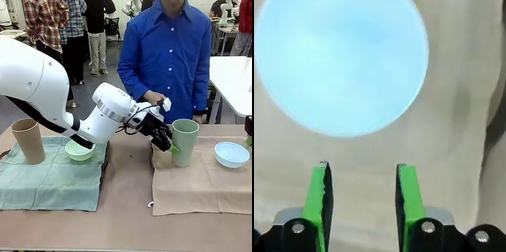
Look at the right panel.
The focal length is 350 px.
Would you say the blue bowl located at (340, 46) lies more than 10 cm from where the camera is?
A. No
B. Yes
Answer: B
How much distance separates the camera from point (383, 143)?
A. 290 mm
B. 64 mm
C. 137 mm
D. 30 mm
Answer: A
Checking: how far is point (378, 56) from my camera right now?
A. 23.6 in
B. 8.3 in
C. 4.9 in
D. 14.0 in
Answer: B
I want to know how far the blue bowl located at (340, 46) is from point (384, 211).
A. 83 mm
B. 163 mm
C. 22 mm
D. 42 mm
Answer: B
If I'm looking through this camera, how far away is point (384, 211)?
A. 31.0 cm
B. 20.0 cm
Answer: A
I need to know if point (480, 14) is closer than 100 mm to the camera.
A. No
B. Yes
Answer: A
